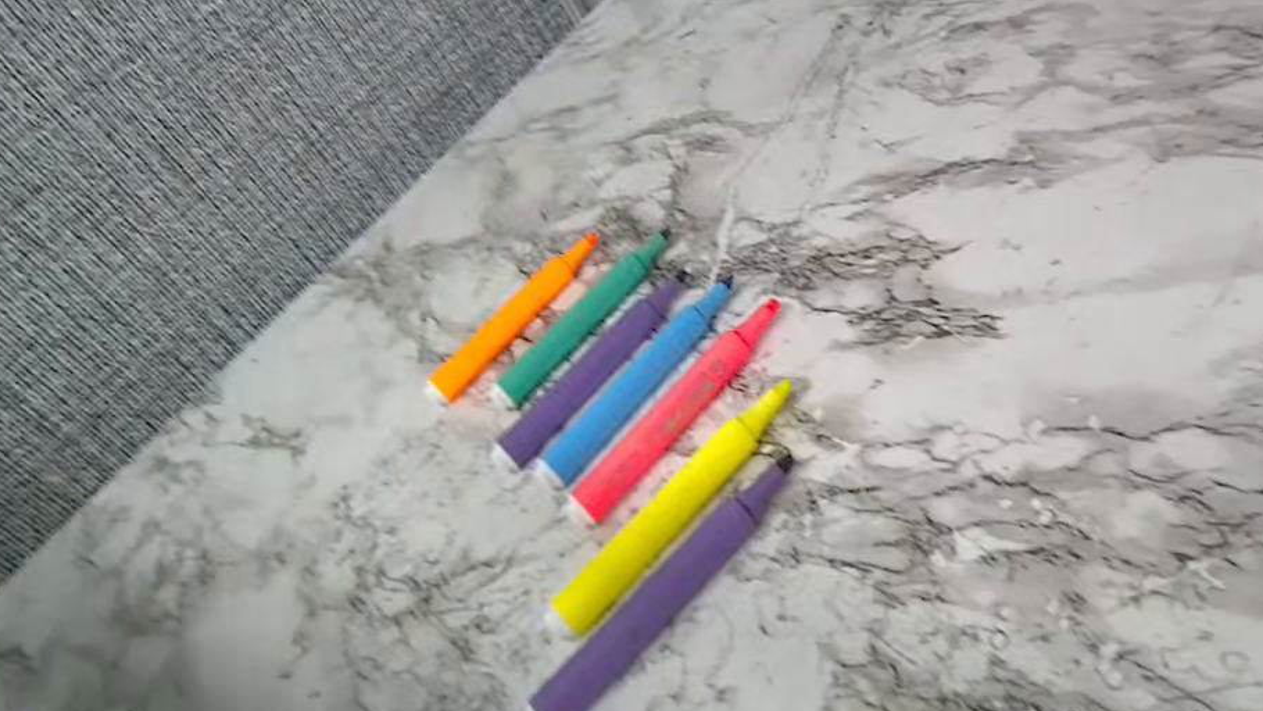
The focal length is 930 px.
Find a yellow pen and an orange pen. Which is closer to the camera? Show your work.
Yellow pen: pixel (702, 477), depth ≈ 35.1 cm
Orange pen: pixel (554, 274), depth ≈ 51.3 cm
Compare the depths: 35.1 < 51.3
Answer: yellow pen
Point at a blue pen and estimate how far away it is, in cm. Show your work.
Pixel: (684, 332)
Edges: (548, 478), (726, 284)
Apparent size = sqrt((726 - 548)^2 + (478 - 284)^2) = 263 px
Real size ≈ 11.4 cm
Distance = focal length * real size / apparent size = 930 * 11.4 / 263 = 40.3 cm
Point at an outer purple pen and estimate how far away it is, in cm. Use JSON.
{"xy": [693, 564], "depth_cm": 32.2}
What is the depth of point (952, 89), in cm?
48.4
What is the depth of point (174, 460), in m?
0.585
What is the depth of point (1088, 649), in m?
0.251
